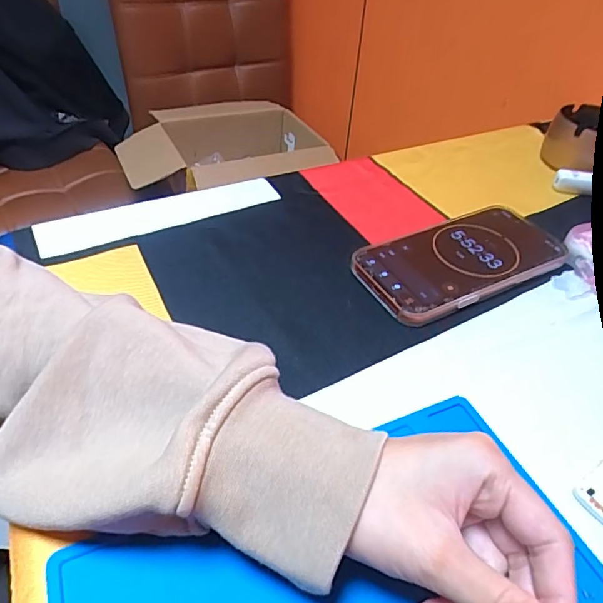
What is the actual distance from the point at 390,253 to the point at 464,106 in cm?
113.8

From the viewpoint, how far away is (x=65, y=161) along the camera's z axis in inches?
42.27

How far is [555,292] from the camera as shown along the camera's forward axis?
1.207 ft

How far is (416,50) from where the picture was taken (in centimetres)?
117.4

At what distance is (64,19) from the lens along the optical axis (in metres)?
1.081

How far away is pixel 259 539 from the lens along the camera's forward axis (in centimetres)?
18.7

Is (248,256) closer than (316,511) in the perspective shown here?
No

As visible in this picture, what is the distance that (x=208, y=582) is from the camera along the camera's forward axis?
0.208 m

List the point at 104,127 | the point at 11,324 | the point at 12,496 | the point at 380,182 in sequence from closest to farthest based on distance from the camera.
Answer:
the point at 12,496, the point at 11,324, the point at 380,182, the point at 104,127

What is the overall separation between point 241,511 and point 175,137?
968 mm

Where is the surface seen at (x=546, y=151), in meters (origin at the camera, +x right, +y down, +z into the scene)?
(0.273, -0.167, 0.536)

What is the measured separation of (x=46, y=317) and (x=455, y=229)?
310mm

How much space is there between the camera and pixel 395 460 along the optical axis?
0.193 meters

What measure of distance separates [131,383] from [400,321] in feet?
0.602

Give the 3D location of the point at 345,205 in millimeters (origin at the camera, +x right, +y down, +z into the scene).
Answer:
(41, -89, 447)

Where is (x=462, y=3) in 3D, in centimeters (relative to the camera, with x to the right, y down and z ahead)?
(36.2, -66.9, 108.2)

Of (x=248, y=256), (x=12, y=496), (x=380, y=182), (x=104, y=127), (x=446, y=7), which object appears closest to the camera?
(x=12, y=496)

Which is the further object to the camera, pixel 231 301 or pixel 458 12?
pixel 458 12

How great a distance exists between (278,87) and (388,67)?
28.3 centimetres

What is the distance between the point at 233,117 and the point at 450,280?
82.9 cm

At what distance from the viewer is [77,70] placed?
3.719ft

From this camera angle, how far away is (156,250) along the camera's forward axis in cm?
37.6

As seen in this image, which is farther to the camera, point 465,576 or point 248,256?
point 248,256
